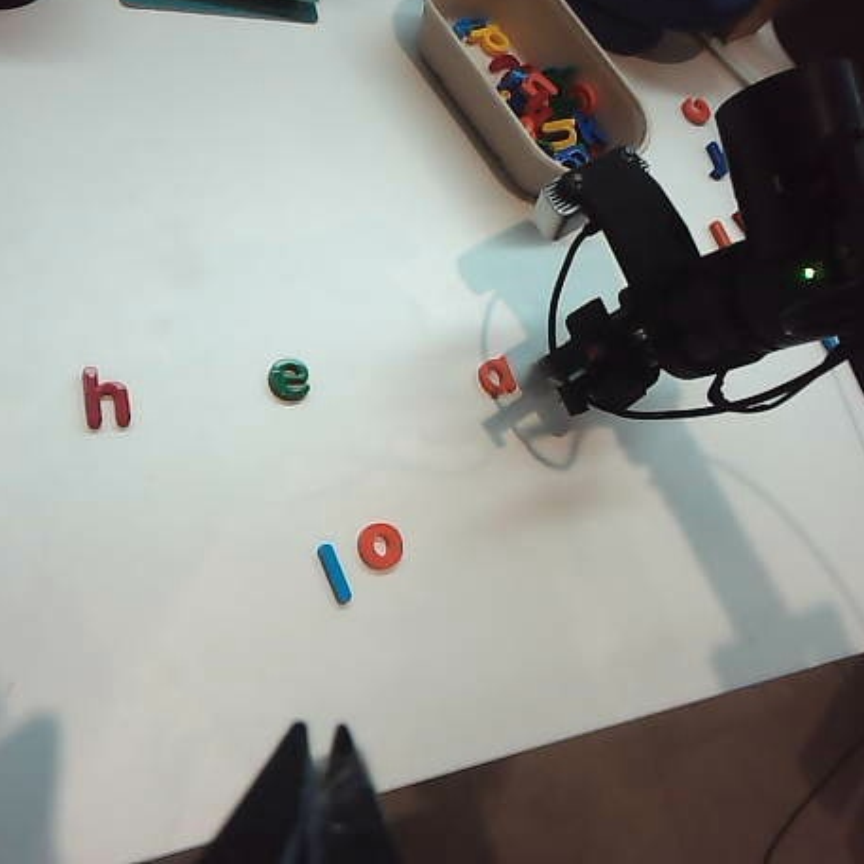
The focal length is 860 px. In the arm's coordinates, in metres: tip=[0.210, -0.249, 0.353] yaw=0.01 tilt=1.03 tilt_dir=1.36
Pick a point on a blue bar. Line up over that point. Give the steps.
Blue bar: at (333, 570)
Going straight down, the gripper lands at: (114, 831)
Error right in the picture ≈ 0.087 m
Error up in the picture ≈ 0.122 m
Picture right, in the arm's axes = (cos(yaw), sin(yaw)) = (cos(0.01), sin(0.01)) = (1.000, 0.010)
Picture up, in the arm's axes = (-sin(yaw), cos(yaw)) = (-0.010, 1.000)
Move = error right * picture right + error up * picture up = 0.087 * (1.000, 0.010) + 0.122 * (-0.010, 1.000) = (0.086, 0.123) m
Target = tip + move = (0.210, -0.249) + (0.086, 0.123) = (0.296, -0.126) m
Length of the move = sqrt(0.086^2 + 0.123^2) = 0.150 m
Lined up already (within 0.02 m)? 0.150 >= 0.02, so no
